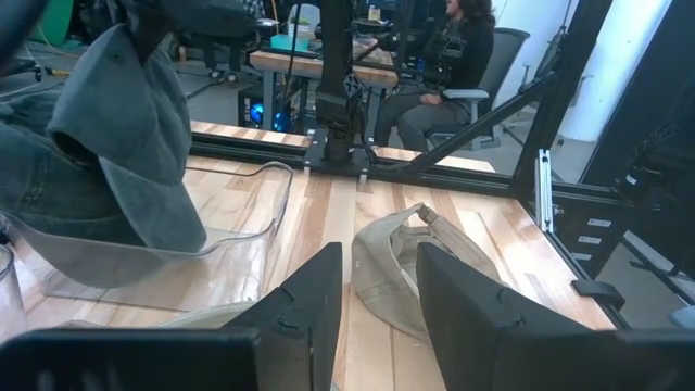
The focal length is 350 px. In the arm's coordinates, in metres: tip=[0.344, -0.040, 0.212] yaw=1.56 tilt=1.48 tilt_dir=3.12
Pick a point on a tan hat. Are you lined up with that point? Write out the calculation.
Tan hat: at (387, 240)
Spot straight below the gripper: below the image
Error right in the image: about 0.042 m
Error up in the image: about 0.234 m
Image right, in the arm's axes = (cos(yaw), sin(yaw)) = (cos(1.56), sin(1.56)) = (0.011, 1.000)
Image up, in the arm's axes = (-sin(yaw), cos(yaw)) = (-1.000, 0.011)
Move = error right * image right + error up * image up = 0.042 * (0.011, 1.000) + 0.234 * (-1.000, 0.011) = (-0.234, 0.045) m
Goal = tip + move = (0.344, -0.040) + (-0.234, 0.045) = (0.110, 0.005) m
Length of the move = sqrt((-0.234)^2 + 0.045^2) = 0.238 m
Lined up (within 0.02 m)? 0.238 >= 0.02, so no
